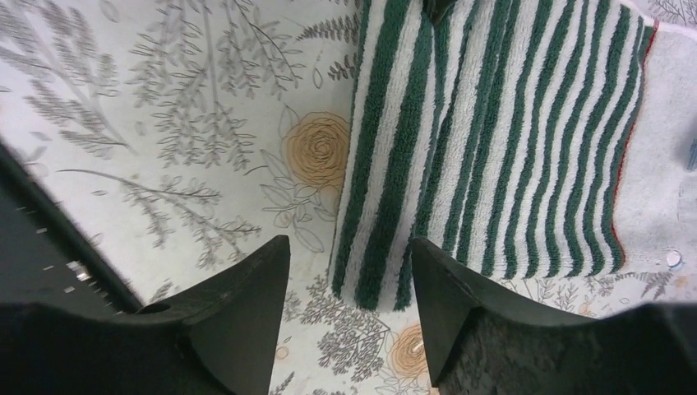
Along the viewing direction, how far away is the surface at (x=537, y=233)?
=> 219 millimeters
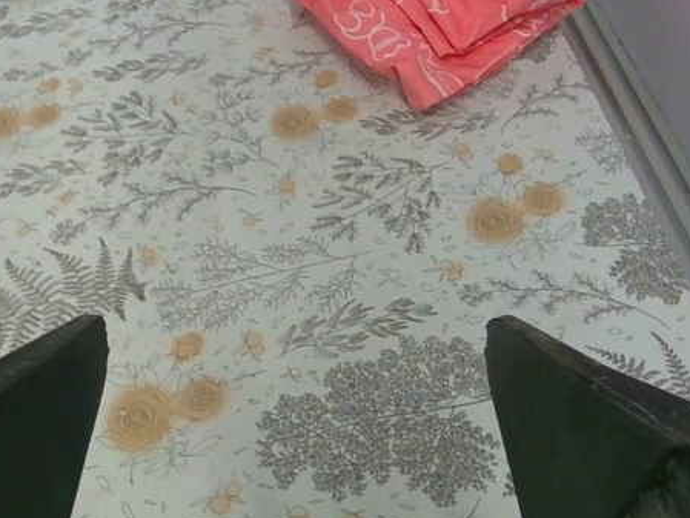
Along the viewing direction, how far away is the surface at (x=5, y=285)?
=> 475 millimeters
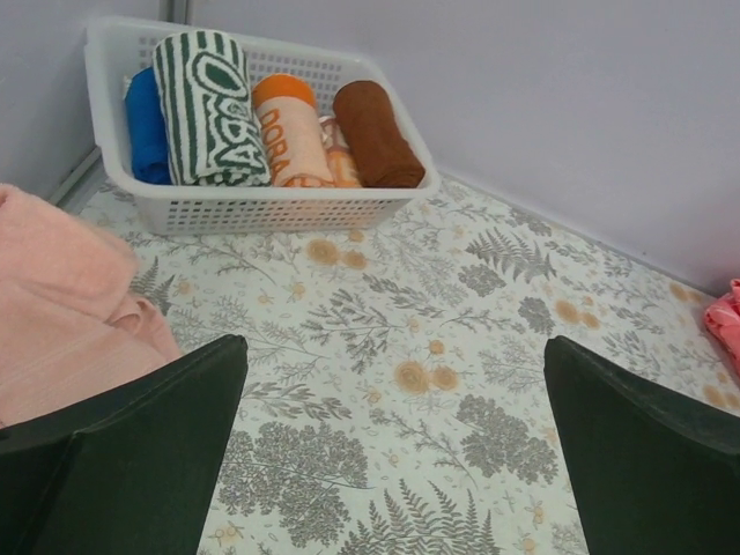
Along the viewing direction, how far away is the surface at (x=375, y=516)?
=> 440 millimeters
